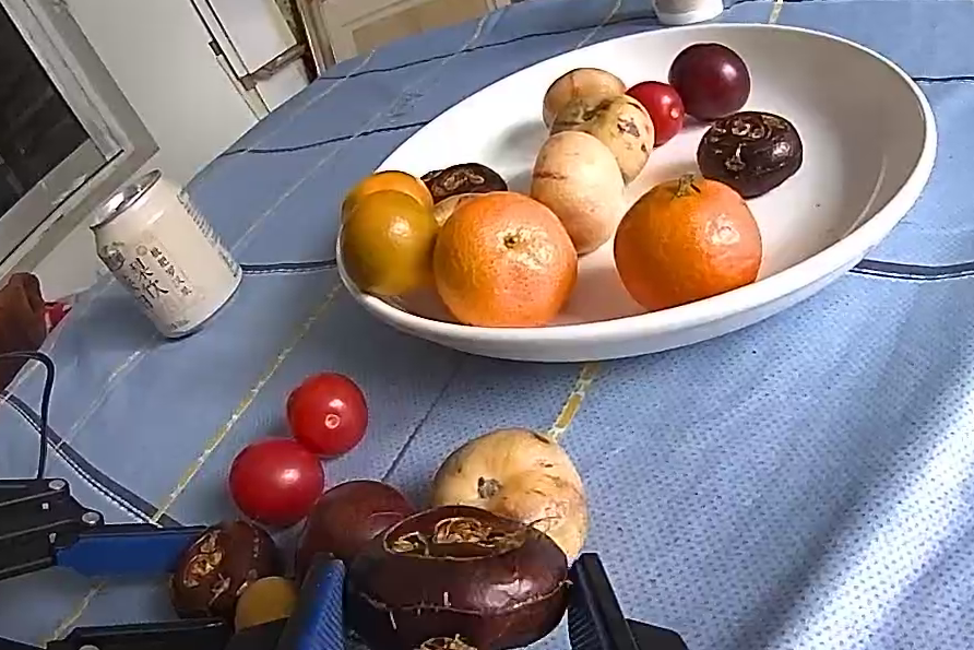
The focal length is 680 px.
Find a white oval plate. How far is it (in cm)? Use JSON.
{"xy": [865, 122], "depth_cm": 22.4}
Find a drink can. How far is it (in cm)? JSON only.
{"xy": [155, 240], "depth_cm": 34.2}
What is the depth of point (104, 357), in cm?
42.6
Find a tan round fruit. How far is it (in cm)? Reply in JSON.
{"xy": [579, 181], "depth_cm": 22.6}
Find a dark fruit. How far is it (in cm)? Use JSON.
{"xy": [452, 586], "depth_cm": 10.9}
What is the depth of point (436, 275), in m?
0.22
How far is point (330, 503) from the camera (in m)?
0.18
